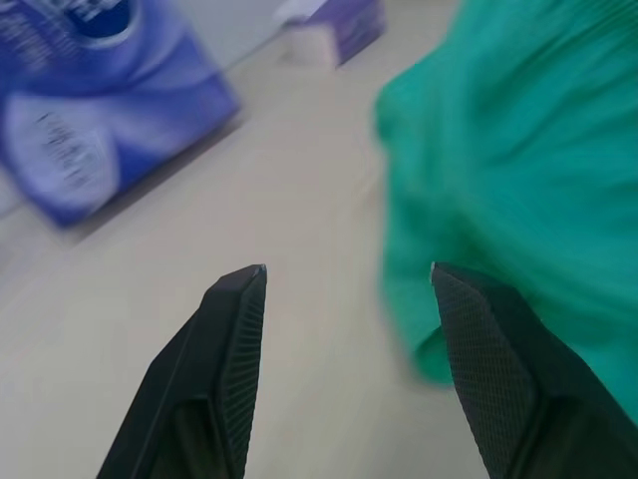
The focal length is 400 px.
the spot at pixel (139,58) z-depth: 38.5 cm
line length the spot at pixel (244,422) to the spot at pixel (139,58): 41.4 cm
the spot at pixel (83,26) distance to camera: 35.7 cm
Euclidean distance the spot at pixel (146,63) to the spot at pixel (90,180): 13.1 cm
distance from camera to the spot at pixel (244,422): 7.4 cm
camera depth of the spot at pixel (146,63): 38.9 cm
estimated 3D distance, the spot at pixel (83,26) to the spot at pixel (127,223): 18.5 cm
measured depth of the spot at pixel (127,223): 37.2 cm
